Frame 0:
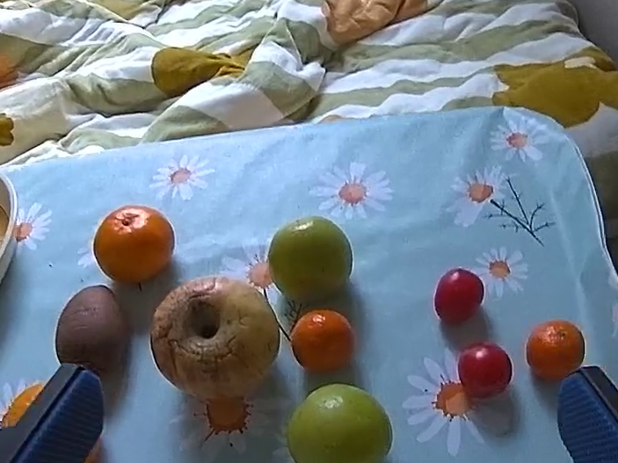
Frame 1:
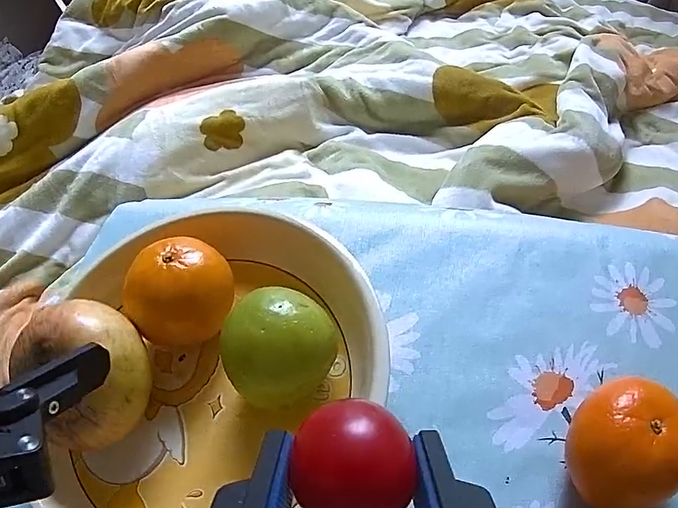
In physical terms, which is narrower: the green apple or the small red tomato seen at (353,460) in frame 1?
small red tomato

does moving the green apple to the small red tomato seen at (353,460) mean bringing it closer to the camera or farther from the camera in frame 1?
closer

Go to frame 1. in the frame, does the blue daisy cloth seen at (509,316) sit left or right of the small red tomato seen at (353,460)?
right

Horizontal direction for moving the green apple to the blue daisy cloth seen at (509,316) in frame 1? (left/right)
right

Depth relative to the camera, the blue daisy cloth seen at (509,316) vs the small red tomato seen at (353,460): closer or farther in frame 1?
farther

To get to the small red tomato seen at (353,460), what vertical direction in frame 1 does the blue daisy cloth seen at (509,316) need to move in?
down

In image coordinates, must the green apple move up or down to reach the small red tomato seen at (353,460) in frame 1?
down

